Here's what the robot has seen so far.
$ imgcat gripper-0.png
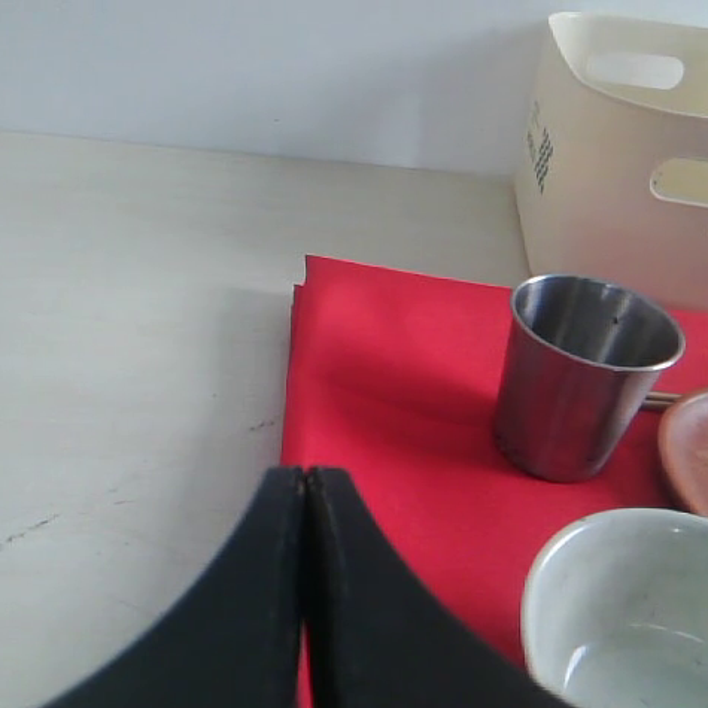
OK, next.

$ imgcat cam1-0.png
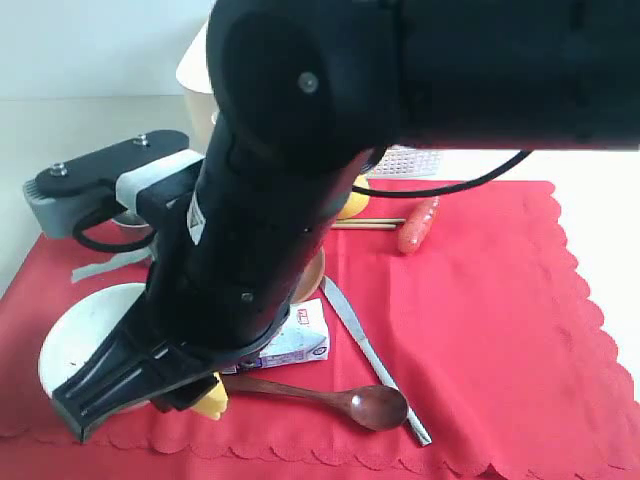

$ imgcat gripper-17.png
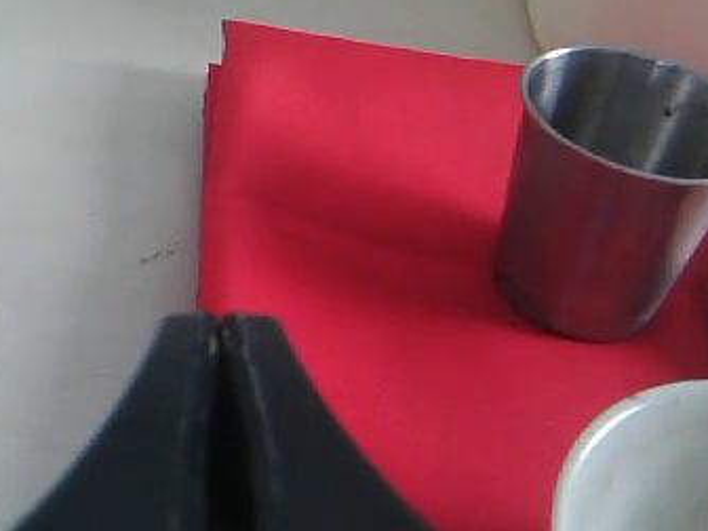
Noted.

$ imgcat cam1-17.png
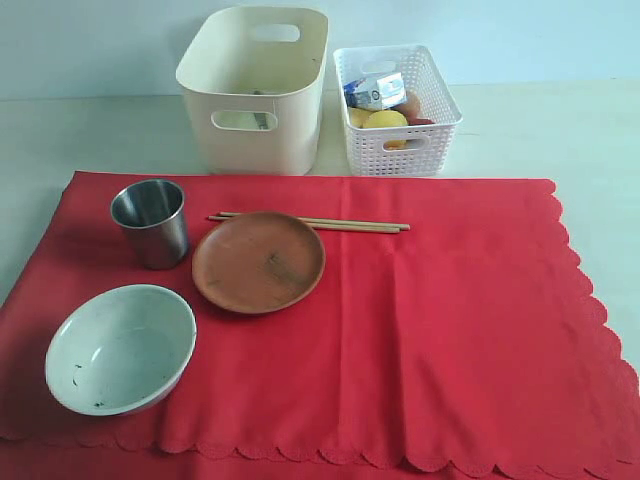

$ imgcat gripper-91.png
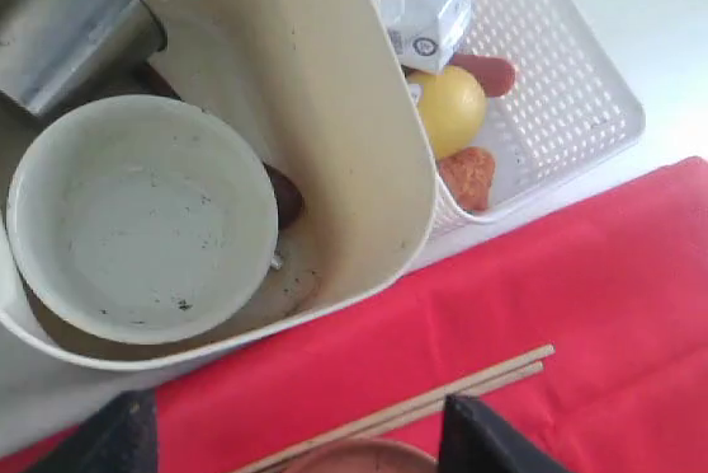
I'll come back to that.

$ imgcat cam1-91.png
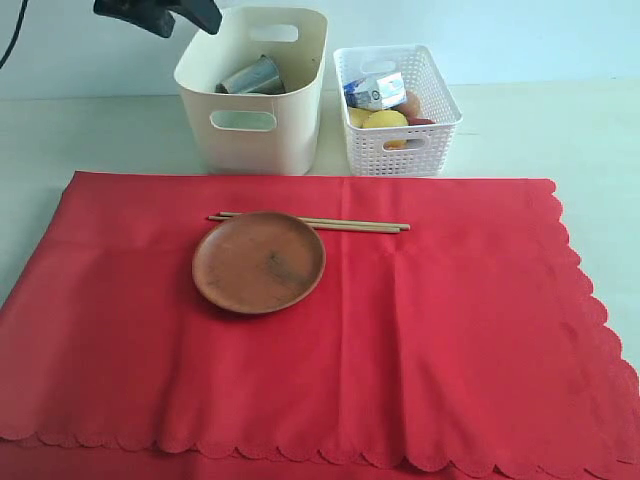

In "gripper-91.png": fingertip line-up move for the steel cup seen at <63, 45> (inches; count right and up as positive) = -4.6, 2.6
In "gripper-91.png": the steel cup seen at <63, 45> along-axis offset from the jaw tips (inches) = 8.9
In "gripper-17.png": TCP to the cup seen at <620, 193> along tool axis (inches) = 7.4
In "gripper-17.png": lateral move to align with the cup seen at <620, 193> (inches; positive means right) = 4.7
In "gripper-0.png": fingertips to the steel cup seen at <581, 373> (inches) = 8.9
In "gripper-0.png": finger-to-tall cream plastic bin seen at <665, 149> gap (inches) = 15.2
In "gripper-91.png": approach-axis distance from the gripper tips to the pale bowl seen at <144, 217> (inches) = 9.5
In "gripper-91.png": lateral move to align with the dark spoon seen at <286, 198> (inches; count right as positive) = -0.4
